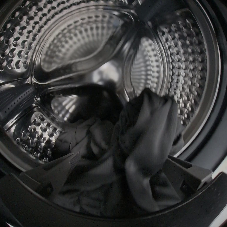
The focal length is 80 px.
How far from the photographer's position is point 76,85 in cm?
20.9

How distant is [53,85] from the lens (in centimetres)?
19.3

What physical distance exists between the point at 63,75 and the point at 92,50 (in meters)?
0.107

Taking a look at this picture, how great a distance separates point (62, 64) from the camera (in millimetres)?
172

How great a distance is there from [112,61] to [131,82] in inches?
3.50

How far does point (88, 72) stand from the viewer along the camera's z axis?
19.4 centimetres

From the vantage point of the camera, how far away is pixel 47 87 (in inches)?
7.49

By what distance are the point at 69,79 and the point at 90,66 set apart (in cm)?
7.1

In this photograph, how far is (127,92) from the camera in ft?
0.810

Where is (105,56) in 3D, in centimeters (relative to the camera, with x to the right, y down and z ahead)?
(-2.2, -15.4, 17.9)

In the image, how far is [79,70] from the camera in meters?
0.185

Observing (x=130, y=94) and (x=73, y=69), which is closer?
(x=73, y=69)

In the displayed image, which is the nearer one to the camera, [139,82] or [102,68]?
[102,68]

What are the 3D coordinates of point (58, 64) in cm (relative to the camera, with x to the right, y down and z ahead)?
(-15.9, -14.0, 17.0)

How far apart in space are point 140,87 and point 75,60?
22.8 cm

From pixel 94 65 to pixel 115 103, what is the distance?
13.4cm

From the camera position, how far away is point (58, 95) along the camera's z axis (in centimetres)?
21.7

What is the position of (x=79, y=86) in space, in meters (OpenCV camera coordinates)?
(-0.101, -0.081, 0.213)

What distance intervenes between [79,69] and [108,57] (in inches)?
3.38

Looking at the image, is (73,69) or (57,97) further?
(57,97)

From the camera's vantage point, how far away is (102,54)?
0.175 meters
